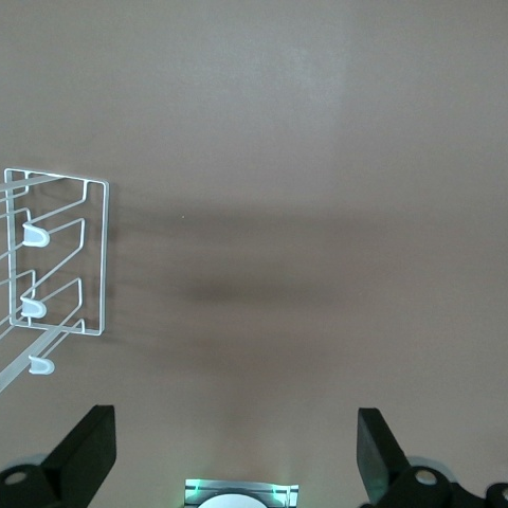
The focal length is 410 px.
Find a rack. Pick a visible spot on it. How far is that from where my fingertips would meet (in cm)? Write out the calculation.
Where the fingertips would meet: pixel (239, 413), depth ≈ 16.4 cm
Rack: pixel (32, 302), depth ≈ 42.9 cm
Forward = object depth - fingertip depth = 42.9 - 16.4 = 26.5 cm
Right of the fingertips ≈ -23.4 cm
Down from the fingertips ≈ -1.6 cm
Distance = sqrt(forward^2 + right^2 + down^2) = sqrt(26.5^2 + (-23.4)^2 + (-1.6)^2) = 35.4 cm
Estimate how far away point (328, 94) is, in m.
0.521
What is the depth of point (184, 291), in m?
0.597
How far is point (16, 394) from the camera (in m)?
0.646
